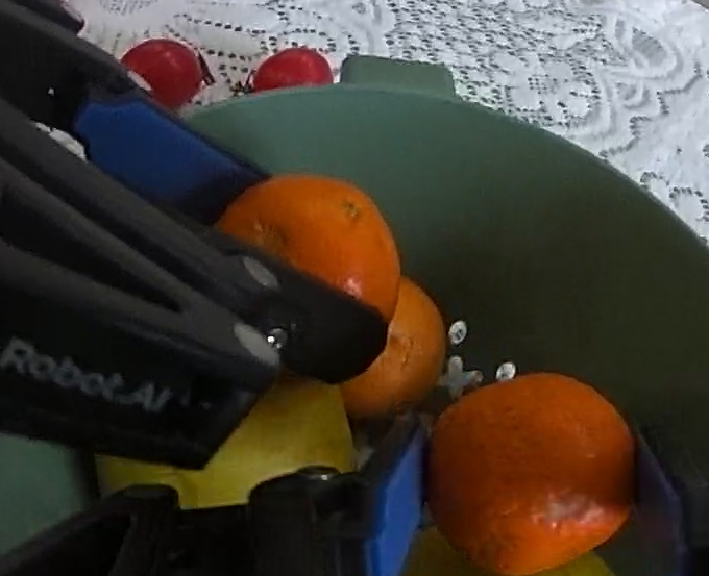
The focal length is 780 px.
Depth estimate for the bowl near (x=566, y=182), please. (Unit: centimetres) The bowl near (x=566, y=182) sits about 21.2 cm away.
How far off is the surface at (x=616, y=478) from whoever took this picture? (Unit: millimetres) I'd estimate 125 mm.
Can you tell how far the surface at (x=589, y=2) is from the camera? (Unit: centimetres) The depth is 41.6 cm.
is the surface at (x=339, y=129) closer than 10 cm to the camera no
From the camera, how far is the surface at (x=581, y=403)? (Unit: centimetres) Approximately 13.2 cm.
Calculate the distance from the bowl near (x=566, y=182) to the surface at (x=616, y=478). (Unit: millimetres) Roughly 108 mm in a straight line.
